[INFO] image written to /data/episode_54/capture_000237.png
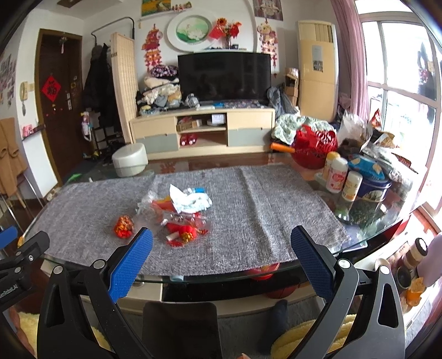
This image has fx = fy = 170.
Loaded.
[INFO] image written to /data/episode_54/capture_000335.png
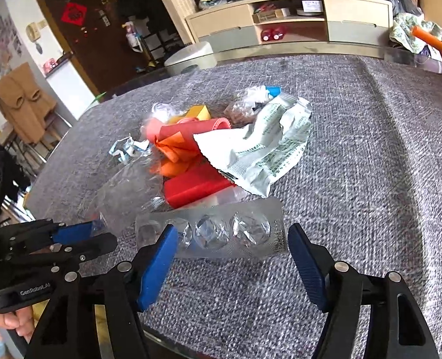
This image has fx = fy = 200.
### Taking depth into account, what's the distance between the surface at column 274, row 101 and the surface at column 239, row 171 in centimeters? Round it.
Just about 9 cm.

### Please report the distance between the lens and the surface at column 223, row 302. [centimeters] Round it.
I'd estimate 11 cm.

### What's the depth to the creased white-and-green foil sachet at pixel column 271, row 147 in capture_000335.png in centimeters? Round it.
It's 15 cm away.

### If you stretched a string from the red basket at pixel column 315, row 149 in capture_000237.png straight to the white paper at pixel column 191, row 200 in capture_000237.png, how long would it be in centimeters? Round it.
The distance is about 43 cm.

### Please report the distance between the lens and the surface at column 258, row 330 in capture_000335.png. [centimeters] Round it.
Approximately 9 cm.

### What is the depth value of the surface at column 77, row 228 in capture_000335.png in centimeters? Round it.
Somewhere near 15 cm.

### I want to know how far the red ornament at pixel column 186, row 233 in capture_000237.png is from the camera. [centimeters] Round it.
It's about 32 cm away.

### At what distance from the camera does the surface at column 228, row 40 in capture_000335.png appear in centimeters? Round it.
That's 120 cm.

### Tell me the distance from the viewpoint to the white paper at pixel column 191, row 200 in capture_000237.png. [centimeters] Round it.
39 cm.

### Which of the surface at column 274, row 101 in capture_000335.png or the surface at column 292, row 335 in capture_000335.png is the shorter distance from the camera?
The nearer one is the surface at column 292, row 335 in capture_000335.png.

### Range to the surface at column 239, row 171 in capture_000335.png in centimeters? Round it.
Around 13 cm.

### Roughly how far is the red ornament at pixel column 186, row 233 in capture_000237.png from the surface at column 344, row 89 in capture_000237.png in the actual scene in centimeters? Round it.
I'd say 219 cm.

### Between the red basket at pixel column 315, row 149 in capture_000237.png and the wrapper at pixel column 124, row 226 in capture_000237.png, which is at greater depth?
It would be the red basket.

